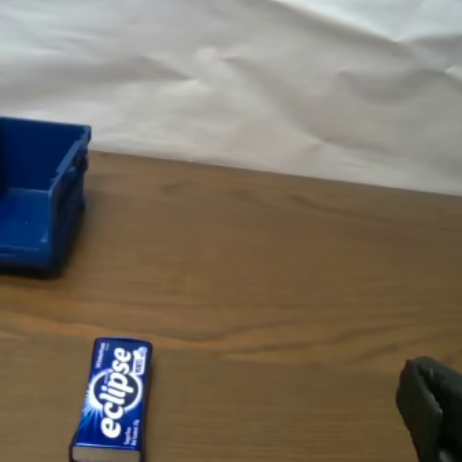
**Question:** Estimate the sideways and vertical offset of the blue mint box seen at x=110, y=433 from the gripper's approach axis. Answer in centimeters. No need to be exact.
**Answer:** It's 5 centimeters left and 14 centimeters down in the gripper's frame.

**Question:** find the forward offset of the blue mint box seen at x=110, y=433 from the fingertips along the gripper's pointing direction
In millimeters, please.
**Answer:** Roughly 79 millimeters ahead of the tips.

